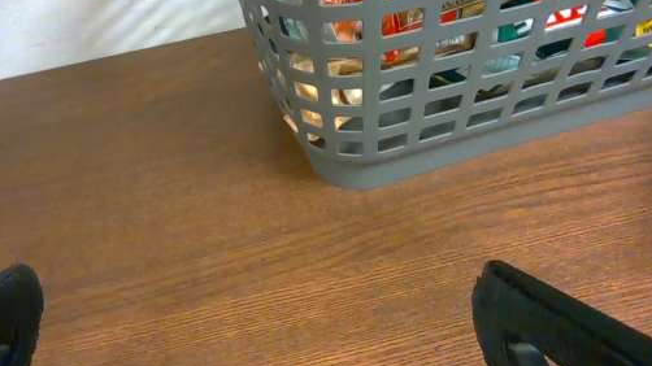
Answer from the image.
Is the basket located at (500, 66) inside 0.5 metres of the manipulator's finger tips? Yes
